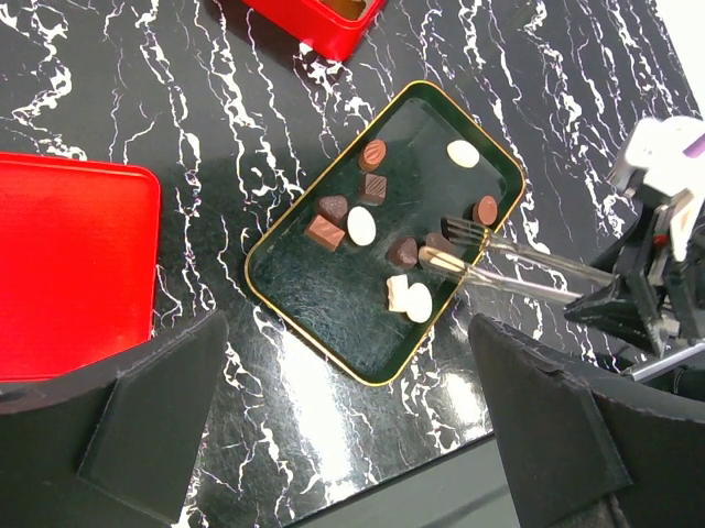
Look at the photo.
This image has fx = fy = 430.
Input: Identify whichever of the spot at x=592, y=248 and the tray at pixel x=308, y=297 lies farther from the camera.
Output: The spot at x=592, y=248.
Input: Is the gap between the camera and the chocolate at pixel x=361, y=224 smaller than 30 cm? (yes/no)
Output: No.
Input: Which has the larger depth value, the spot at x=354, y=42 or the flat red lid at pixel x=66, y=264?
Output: The spot at x=354, y=42.
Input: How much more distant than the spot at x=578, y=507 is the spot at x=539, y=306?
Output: About 41.9 cm.
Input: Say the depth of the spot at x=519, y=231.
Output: About 51.6 cm.
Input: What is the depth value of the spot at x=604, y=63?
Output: About 62.3 cm.
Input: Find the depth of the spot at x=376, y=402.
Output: About 42.2 cm.
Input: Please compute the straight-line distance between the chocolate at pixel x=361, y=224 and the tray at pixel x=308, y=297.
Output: About 9.0 cm.
